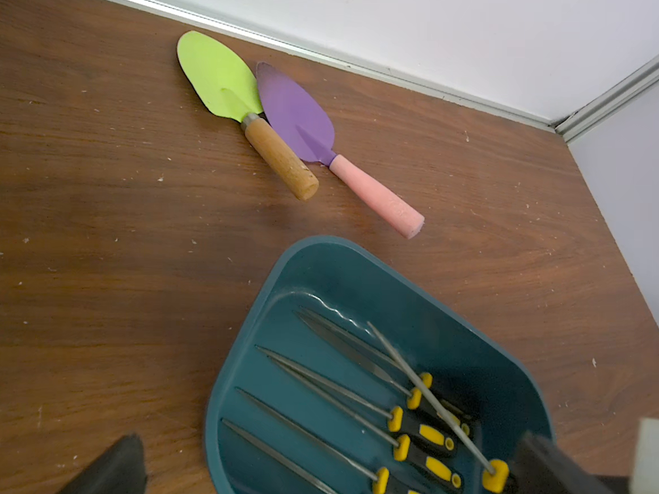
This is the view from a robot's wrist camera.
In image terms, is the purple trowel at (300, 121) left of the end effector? Yep
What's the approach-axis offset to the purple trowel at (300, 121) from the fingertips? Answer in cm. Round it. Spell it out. Thirty-two centimetres
